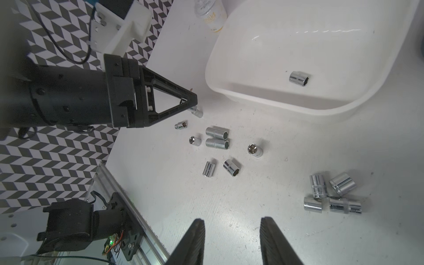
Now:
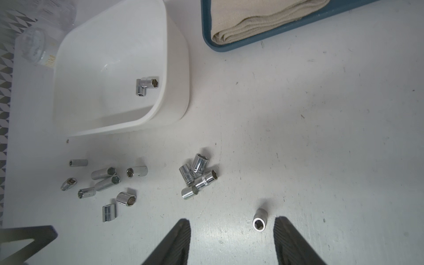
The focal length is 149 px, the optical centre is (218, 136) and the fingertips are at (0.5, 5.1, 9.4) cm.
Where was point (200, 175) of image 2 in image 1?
[338, 196]
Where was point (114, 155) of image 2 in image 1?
[231, 123]
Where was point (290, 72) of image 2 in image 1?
out of view
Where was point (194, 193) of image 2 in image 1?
[319, 209]
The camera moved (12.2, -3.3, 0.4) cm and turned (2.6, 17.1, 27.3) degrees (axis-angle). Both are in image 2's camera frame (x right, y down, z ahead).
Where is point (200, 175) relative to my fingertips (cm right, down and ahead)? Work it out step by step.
Match in image 1: (338, 196)
Lens distortion: small
With the camera's turn undone = (338, 196) rotated by (-2.6, -17.1, -27.3) degrees = (292, 150)
Disparity in x = 292 - 200 = 92 px
Pixels from centre = 292 - 218 = 74 px
Depth = (focal length * move right - pixels from centre * move ahead) / disparity = (149 * 12.2 - 74 * 0.4) / 92 = (1817.8 - 29.6) / 92 = 1788.2 / 92 = 19.4 cm
Right of the camera: about -2.4 cm
Down from the camera: about 4.7 cm
Offset = (right, down, depth) - fingertips = (-2.4, 4.7, 19.4) - (0.5, 5.1, 9.4) = (-2.9, -0.4, 10.0) cm
Between the fingers? no
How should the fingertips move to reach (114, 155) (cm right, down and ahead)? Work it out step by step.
Match in image 1: (231, 123)
Lens distortion: small
With the camera's turn undone = (231, 123) rotated by (-2.6, -17.1, -27.3) degrees = (182, 135)
Disparity in x = 182 - 114 = 68 px
Pixels from centre = 182 - 218 = -36 px
Depth = (focal length * move right - pixels from centre * move ahead) / disparity = (149 * 12.2 - (-36) * 0.4) / 68 = (1817.8 - (-14.4)) / 68 = 1832.2 / 68 = 26.9 cm
Right of the camera = (x - centre x) * depth / focal length = (114 - 218) * 26.9 / 149 = -18.8 cm
Down from the camera = (y - centre y) * depth / focal length = (155 - 136) * 26.9 / 149 = 3.4 cm
Offset = (right, down, depth) - fingertips = (-18.8, 3.4, 26.9) - (0.5, 5.1, 9.4) = (-19.3, -1.7, 17.5) cm
Between the fingers? no
